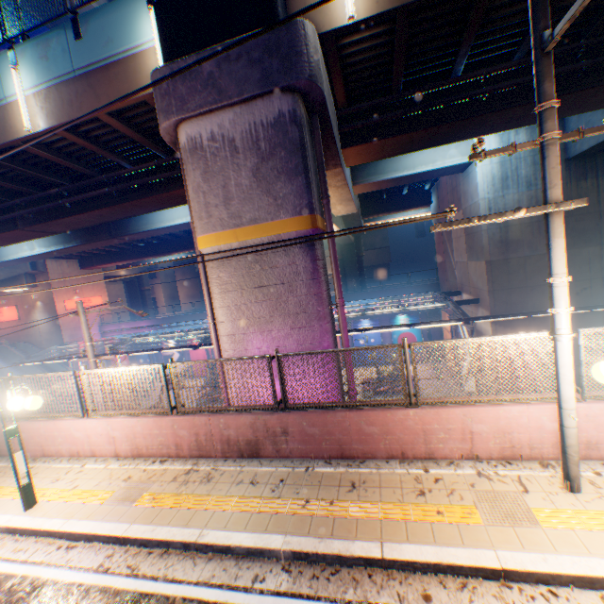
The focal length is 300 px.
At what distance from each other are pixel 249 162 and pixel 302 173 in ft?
4.35

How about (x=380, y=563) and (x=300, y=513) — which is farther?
(x=300, y=513)

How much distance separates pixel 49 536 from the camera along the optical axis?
17.5ft

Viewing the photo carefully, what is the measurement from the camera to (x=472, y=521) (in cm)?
421

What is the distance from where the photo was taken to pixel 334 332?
8.36m

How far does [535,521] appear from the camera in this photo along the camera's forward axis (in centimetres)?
408

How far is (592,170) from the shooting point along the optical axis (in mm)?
13461

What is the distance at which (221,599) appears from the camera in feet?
12.8

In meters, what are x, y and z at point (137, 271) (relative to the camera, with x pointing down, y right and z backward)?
(-4.38, -23.50, -43.09)

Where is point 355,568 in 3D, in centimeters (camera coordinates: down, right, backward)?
(353, 71, -400)

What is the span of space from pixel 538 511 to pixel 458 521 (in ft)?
3.64

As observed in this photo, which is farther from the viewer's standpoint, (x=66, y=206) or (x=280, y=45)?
(x=66, y=206)

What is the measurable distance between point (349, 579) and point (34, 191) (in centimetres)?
1813

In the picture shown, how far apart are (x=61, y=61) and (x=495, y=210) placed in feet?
57.6

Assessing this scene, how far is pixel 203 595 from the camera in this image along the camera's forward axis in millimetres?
3980

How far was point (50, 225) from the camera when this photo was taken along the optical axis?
47.8ft

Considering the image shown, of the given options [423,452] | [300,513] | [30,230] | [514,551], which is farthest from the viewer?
[30,230]

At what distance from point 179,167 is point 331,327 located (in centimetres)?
939

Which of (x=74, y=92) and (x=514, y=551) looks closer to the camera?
(x=514, y=551)

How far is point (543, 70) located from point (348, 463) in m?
6.77

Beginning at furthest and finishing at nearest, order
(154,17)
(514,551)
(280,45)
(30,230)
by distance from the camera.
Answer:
(30,230) > (154,17) > (280,45) > (514,551)

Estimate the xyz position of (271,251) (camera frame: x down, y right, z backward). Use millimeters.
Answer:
(-1251, -760, -7480)

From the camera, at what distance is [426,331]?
27391 mm
